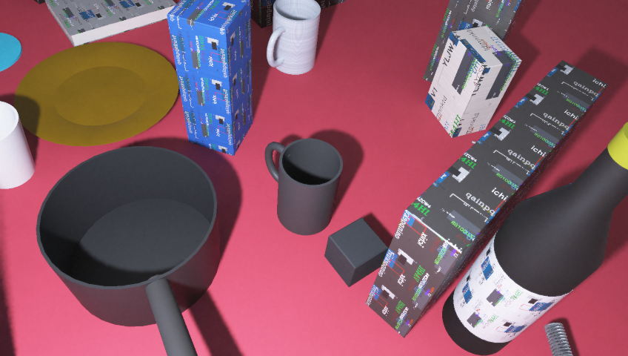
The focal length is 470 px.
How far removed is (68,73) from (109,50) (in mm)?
73

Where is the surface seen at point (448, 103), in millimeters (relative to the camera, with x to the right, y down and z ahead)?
(198, -109, 692)

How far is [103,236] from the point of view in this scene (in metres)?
0.548

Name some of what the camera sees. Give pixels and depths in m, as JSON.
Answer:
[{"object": "mug", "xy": [306, 168], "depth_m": 0.584}, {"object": "pot", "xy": [135, 238], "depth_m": 0.550}, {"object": "box", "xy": [471, 80], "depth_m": 0.632}, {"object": "block", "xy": [355, 251], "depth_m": 0.515}]

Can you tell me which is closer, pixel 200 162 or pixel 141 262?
pixel 141 262

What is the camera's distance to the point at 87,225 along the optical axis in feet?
1.792

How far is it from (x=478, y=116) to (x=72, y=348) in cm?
58.8

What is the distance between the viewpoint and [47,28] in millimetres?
780

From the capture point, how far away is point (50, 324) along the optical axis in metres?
0.485

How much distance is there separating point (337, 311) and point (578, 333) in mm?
274

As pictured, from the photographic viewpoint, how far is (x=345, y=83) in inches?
29.98

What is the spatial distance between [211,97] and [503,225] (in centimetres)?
36.0

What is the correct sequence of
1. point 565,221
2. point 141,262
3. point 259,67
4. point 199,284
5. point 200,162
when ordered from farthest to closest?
point 259,67 → point 200,162 → point 141,262 → point 199,284 → point 565,221

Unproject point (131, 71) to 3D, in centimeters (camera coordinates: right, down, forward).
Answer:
(-28.2, -16.4, 72.7)

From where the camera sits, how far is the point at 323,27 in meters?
0.853

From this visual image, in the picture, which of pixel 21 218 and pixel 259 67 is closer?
pixel 21 218

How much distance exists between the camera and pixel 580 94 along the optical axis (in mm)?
498

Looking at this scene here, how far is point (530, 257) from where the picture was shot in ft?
1.203
